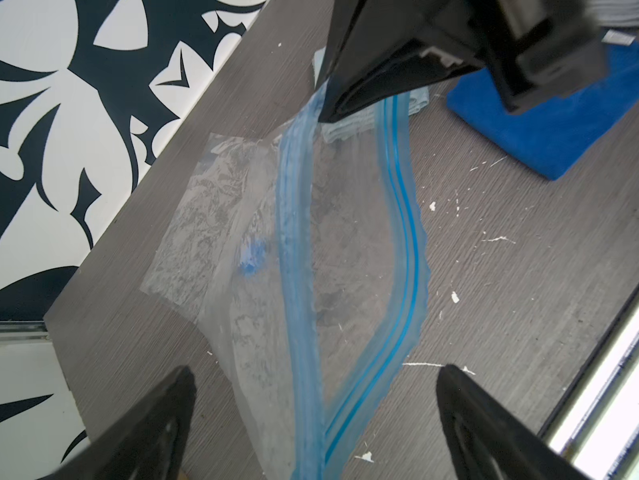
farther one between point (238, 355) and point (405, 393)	Point (238, 355)
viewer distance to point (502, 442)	6.8 cm
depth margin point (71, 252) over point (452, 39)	46.0 cm
